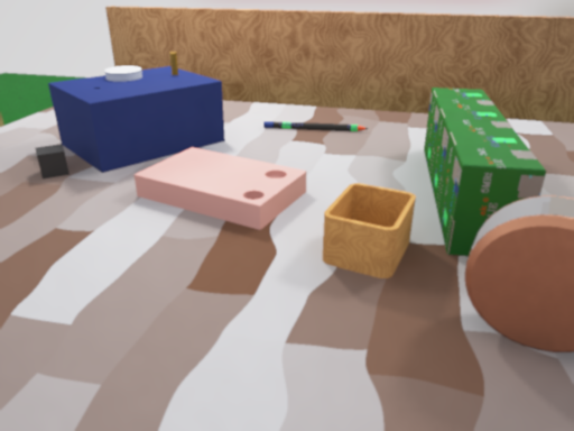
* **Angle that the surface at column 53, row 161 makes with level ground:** 90 degrees
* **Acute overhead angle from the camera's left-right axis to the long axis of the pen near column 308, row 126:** 7 degrees
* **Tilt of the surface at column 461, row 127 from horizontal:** 0 degrees
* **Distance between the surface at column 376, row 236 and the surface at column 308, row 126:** 34.0 centimeters
